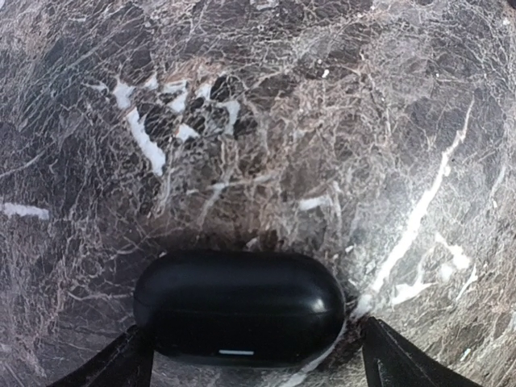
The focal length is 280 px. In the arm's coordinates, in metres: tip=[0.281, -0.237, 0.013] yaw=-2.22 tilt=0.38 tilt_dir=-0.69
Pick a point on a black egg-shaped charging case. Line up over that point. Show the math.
Black egg-shaped charging case: pixel (214, 308)
Where the gripper would land: (258, 341)
Gap right in the picture ≈ -0.013 m
Gap up in the picture ≈ 0.022 m
Picture right, in the arm's axes = (cos(yaw), sin(yaw)) = (cos(-2.22), sin(-2.22)) = (-0.605, -0.797)
Picture up, in the arm's axes = (-sin(yaw), cos(yaw)) = (0.797, -0.605)
Move = gap right × picture right + gap up × picture up = -0.013 × (-0.605, -0.797) + 0.022 × (0.797, -0.605) = (0.025, -0.003) m
Goal = tip + move = (0.281, -0.237) + (0.025, -0.003) = (0.306, -0.240) m
Length of the move = √(0.025² + (-0.003)²) = 0.025 m
Lined up already (within 0.02 m)? 0.025 ≥ 0.02, so no
